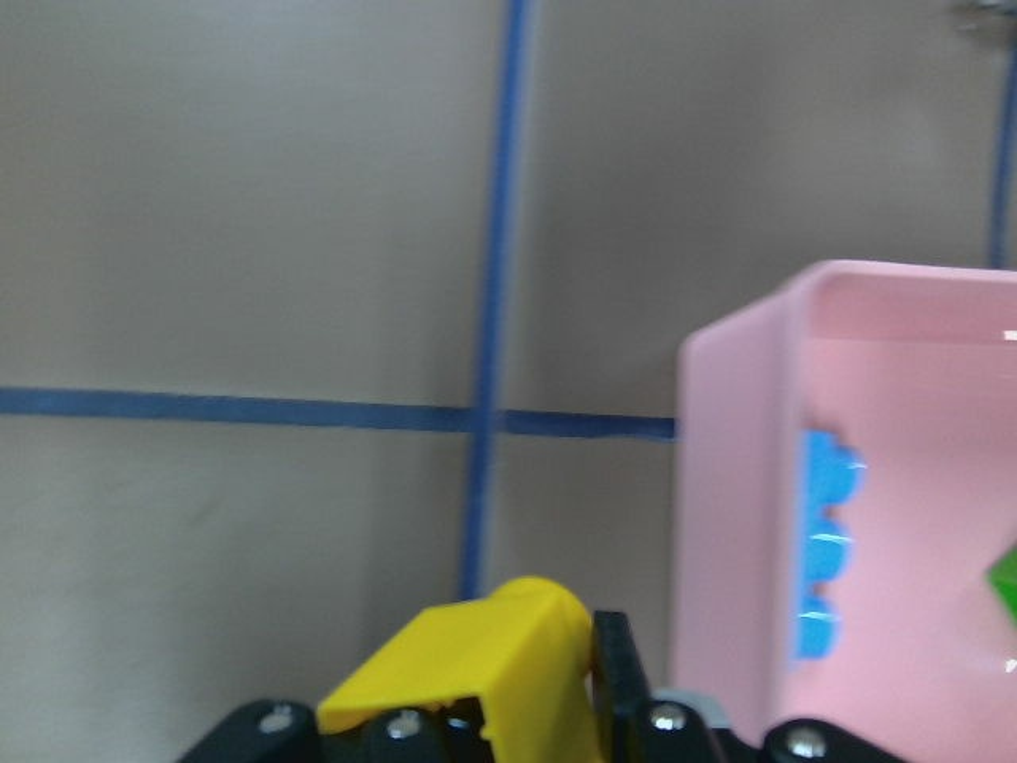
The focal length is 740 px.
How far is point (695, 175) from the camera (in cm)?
32.8
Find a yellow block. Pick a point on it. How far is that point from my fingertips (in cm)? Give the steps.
Where the fingertips would meet: at (569, 648), depth ≈ 16.0 cm
Yellow block: at (510, 650), depth ≈ 13.1 cm
Forward = object depth − fingertip depth = 13.1 − 16.0 = -2.9 cm
Right of the fingertips ≈ -1.3 cm
Down from the fingertips ≈ -1.0 cm
Distance = √(forward² + right² + down²) = √((-2.9)² + (-1.3)² + (-1.0)²) = 3.3 cm
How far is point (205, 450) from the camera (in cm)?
28.6
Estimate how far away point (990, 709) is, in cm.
34.1
